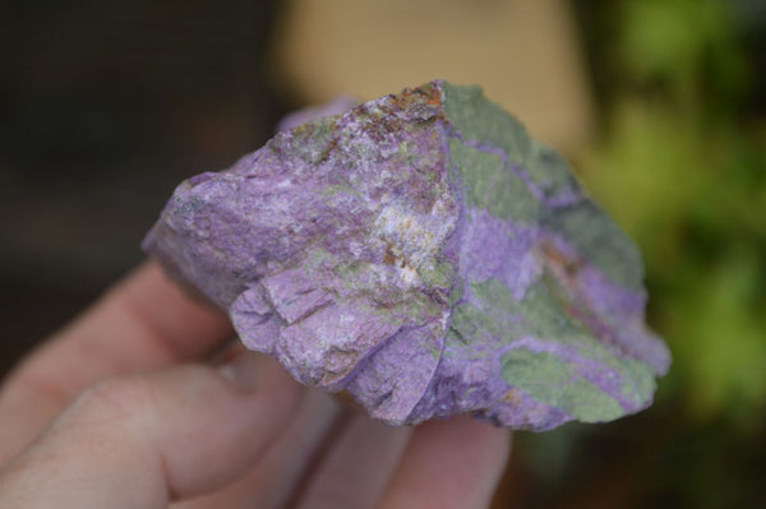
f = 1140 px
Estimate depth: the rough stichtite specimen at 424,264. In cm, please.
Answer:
Approx. 16.9 cm
